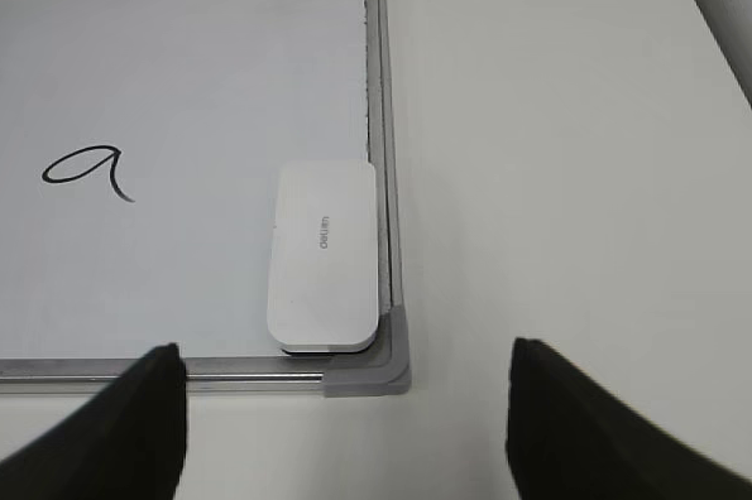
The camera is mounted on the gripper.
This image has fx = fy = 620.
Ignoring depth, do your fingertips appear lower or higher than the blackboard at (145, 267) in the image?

lower

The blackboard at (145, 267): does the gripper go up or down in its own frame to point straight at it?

down

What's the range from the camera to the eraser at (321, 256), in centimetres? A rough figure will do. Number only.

35

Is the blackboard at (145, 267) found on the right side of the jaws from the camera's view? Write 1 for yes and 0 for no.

0

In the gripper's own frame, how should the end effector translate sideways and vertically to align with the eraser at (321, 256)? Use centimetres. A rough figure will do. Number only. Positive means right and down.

[-1, 7]

